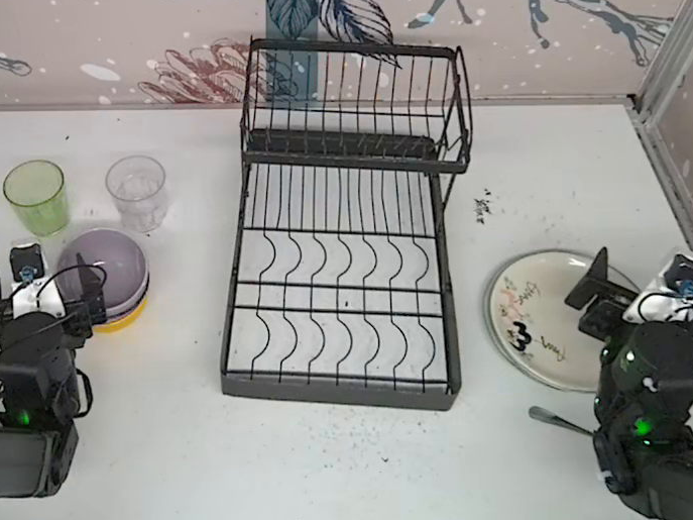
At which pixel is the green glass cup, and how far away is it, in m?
(35, 190), 1.019 m
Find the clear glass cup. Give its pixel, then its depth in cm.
(136, 186), 109.1 cm
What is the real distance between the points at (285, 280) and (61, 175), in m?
0.35
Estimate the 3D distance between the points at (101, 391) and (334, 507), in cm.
31.4
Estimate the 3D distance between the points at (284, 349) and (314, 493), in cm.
17.3
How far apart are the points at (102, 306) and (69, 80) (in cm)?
52.0
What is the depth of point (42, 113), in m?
1.24
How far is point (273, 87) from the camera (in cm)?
125.6
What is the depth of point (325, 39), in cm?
118.4
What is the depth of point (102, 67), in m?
1.22
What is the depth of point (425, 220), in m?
1.05
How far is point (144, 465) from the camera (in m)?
0.86
